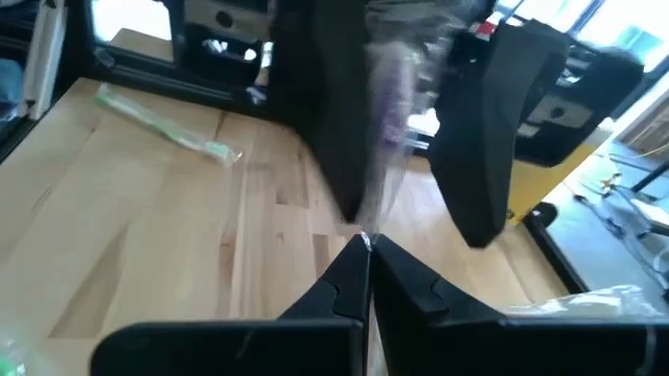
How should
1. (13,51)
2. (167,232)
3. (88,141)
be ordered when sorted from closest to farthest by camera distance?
1. (167,232)
2. (88,141)
3. (13,51)

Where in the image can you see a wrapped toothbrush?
(389, 116)

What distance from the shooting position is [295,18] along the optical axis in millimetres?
123

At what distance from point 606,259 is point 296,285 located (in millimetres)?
2667

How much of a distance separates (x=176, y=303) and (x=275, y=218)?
0.468 ft

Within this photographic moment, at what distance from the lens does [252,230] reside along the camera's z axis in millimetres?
376

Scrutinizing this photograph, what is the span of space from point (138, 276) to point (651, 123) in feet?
16.753

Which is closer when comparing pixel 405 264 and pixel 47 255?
pixel 405 264

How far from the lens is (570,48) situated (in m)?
0.142

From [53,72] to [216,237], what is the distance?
0.915ft

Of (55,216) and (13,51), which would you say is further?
(13,51)

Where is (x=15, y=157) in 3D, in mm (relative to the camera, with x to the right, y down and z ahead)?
(-322, -30, 330)

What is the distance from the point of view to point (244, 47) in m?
0.154

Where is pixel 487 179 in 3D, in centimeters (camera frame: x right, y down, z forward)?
(3.5, -0.2, 8.2)

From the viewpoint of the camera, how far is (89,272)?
28.2 cm

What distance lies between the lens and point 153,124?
1.422 feet

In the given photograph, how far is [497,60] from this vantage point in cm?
11.0

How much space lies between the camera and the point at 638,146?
387.4 centimetres
